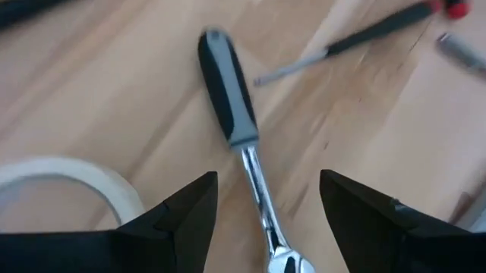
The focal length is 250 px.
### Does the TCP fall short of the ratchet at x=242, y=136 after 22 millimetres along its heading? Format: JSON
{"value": true}

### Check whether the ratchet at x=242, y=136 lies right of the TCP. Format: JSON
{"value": false}

